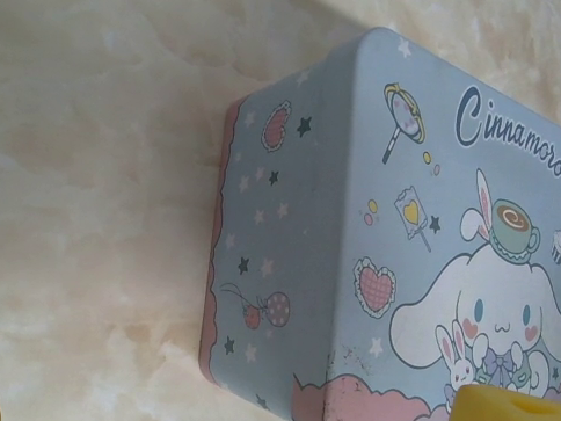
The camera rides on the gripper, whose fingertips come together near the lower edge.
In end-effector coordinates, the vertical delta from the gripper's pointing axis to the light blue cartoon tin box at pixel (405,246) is 0.3 inches up.
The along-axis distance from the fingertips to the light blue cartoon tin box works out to 2.2 inches.
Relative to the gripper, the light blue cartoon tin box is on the right.
